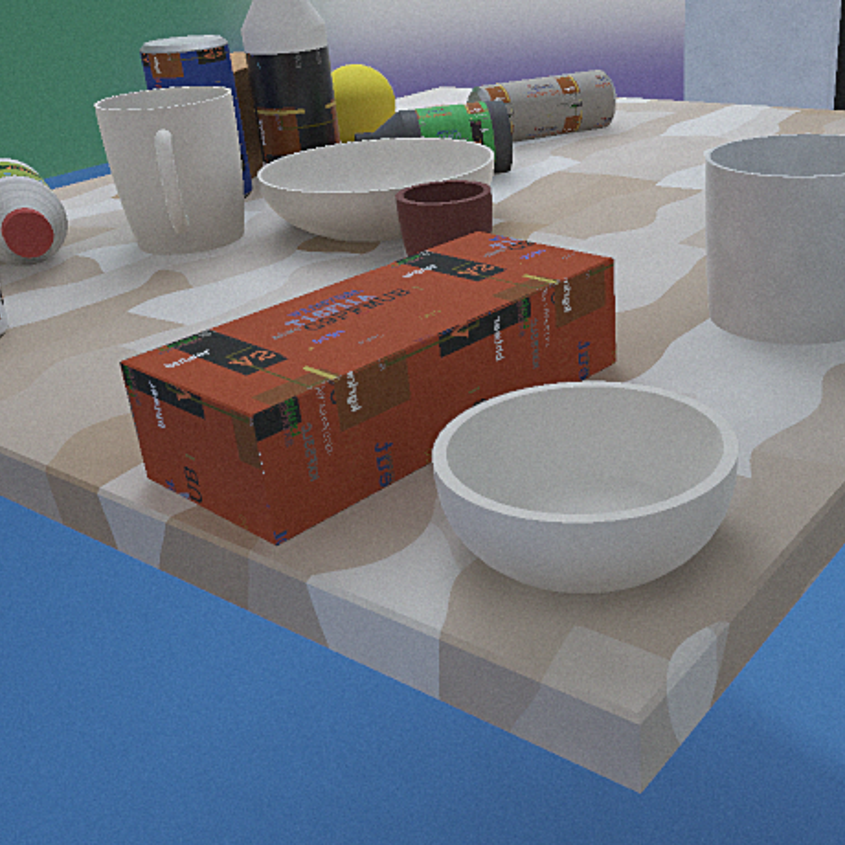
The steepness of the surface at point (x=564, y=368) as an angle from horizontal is 90 degrees.
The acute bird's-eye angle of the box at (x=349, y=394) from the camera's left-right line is 44 degrees.
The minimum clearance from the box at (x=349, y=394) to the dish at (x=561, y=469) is 3.2 cm.
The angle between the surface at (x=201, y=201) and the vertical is 6 degrees.
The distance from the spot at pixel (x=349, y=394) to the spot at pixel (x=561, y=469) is 8.7 cm.
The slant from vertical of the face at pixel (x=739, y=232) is 2 degrees.
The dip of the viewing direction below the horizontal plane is 25 degrees.
